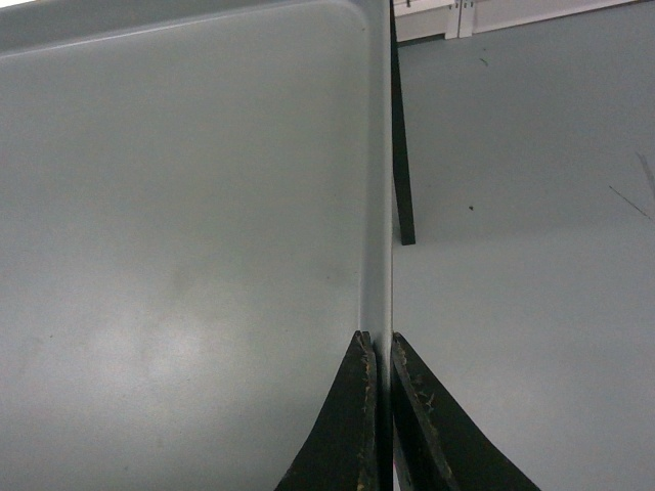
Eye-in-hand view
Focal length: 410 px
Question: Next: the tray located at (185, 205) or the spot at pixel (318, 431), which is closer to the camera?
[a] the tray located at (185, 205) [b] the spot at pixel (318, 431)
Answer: [b] the spot at pixel (318, 431)

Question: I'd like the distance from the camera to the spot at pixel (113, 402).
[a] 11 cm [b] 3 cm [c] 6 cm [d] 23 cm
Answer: [a] 11 cm

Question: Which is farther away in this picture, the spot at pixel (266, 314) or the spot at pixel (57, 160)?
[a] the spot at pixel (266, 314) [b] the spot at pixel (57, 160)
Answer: [b] the spot at pixel (57, 160)

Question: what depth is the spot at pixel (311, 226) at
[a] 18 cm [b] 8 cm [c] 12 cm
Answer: [c] 12 cm

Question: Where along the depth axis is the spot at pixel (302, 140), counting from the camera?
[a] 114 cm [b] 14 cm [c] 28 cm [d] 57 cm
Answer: [b] 14 cm

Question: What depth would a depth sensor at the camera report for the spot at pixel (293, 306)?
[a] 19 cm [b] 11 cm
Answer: [b] 11 cm

